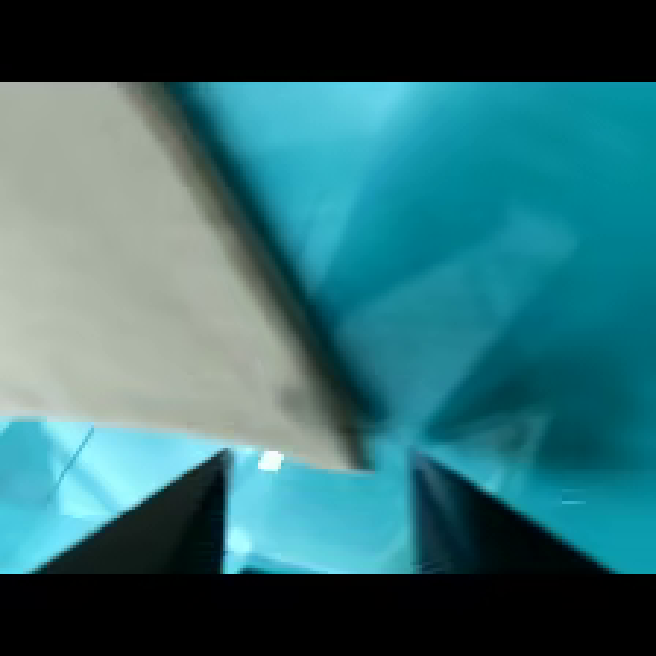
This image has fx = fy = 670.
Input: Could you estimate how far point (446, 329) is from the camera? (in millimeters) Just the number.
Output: 133
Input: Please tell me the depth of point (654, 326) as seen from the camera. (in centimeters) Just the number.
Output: 11.4
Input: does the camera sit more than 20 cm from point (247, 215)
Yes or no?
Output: No.
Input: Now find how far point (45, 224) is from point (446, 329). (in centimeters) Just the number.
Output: 9.5
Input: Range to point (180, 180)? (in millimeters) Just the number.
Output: 130
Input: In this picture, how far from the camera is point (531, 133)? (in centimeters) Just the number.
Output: 9.9
